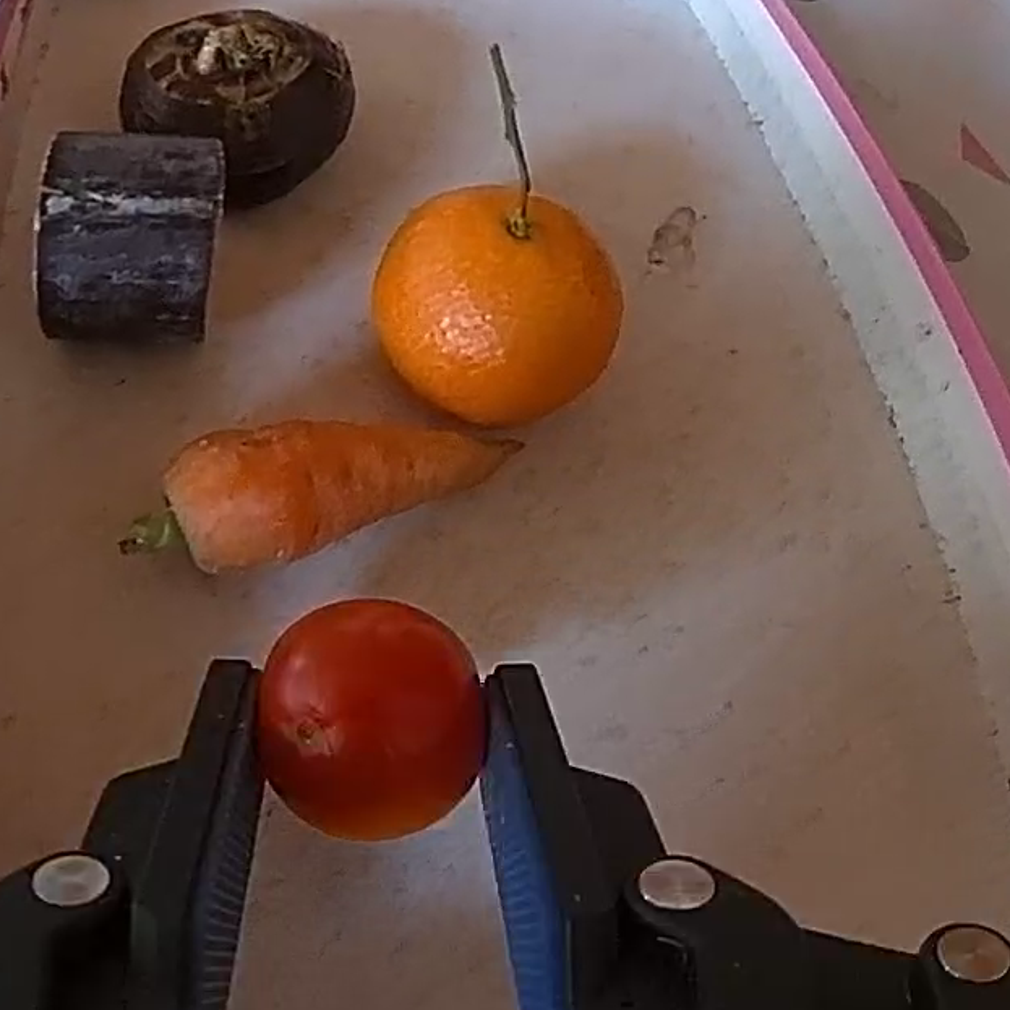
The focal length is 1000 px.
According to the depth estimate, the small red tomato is 10.2 cm from the camera.
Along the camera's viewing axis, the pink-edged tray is 16.8 cm out.
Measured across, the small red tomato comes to 2.5 cm.
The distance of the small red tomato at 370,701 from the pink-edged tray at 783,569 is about 10.0 cm.
